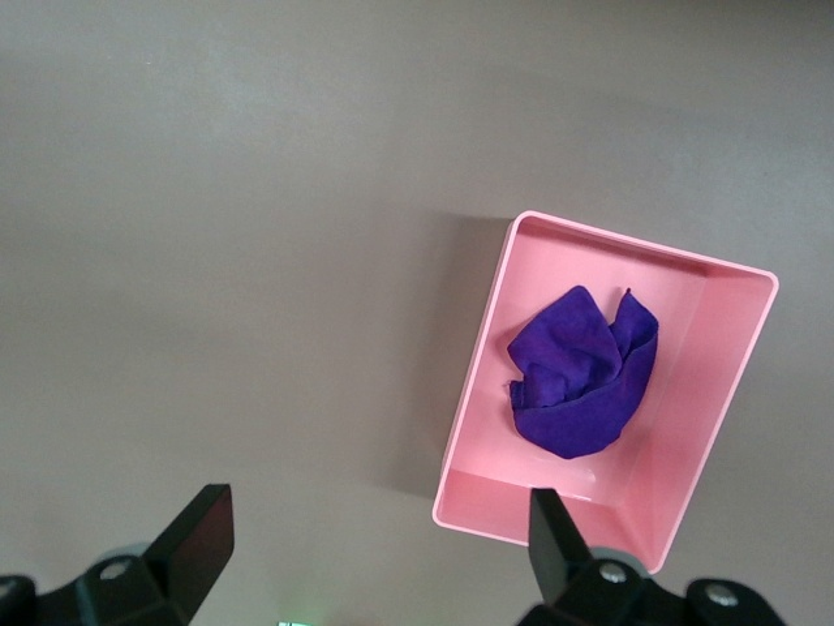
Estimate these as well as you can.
1. If something struck the pink bin @ 627,494 on its left as seen in the photo, would the pink bin @ 627,494 move toward the edge or the middle of the frame?
the edge
2. Dragging the pink bin @ 627,494 to the left in the image: away from the centre or toward the centre?
toward the centre
